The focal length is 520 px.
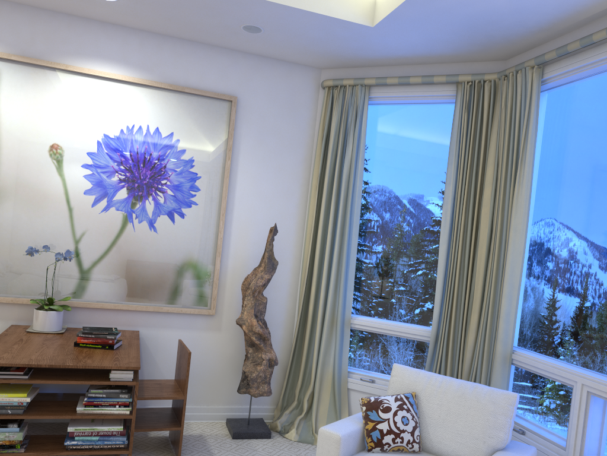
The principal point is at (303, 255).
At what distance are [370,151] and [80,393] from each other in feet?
8.08

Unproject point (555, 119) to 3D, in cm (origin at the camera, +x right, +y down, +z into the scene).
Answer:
(136, -74, 284)

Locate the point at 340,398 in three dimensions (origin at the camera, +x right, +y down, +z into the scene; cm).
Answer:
(25, 95, 351)

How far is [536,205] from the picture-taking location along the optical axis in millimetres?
2919

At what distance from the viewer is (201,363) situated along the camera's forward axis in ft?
11.7

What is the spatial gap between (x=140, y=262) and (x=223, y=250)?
55cm

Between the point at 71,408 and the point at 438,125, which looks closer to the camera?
the point at 71,408

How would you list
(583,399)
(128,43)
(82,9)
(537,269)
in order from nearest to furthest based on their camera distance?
(583,399) → (537,269) → (82,9) → (128,43)

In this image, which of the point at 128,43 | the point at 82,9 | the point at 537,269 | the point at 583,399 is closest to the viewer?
the point at 583,399

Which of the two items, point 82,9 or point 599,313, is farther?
point 82,9

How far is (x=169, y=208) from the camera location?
3.42 metres

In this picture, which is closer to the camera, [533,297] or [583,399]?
[583,399]

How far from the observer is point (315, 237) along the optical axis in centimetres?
367

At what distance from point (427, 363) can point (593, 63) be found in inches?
73.4

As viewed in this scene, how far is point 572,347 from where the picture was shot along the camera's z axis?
259cm

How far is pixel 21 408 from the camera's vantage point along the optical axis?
7.92 ft

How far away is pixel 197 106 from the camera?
11.3 feet

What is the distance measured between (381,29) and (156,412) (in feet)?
8.36

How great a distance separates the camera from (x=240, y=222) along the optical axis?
11.7 ft

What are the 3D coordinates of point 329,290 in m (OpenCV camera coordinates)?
(0.18, 0.23, 3.53)

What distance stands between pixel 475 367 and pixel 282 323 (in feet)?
4.37

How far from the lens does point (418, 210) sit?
345 centimetres

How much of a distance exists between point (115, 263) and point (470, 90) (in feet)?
8.05
